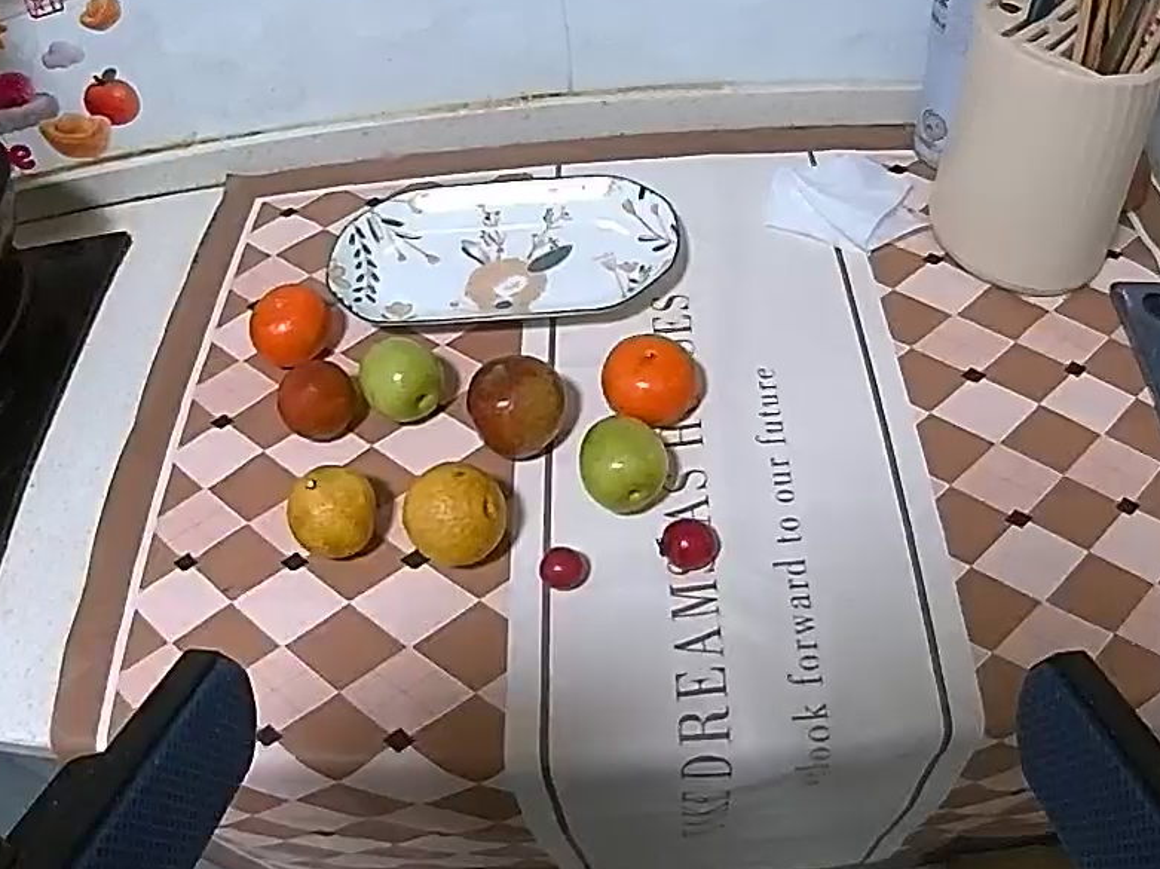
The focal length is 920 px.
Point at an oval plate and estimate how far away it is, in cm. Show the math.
Position in the image: (522, 247)
Edges: (329, 262), (679, 237)
Size in pixels = √((679 − 329)² + (262 − 237)²) = 351 px
True size ≈ 28.3 cm
Distance = focal length × true size ÷ size in pixels = 920 × 28.3 ÷ 351 = 74.2 cm
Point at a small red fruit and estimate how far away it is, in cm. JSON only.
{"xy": [686, 541], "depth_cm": 54.5}
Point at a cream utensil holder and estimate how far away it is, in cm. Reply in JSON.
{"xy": [1050, 138], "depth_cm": 57.4}
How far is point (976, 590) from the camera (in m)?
0.528
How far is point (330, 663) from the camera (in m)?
0.522
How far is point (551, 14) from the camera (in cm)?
74.1
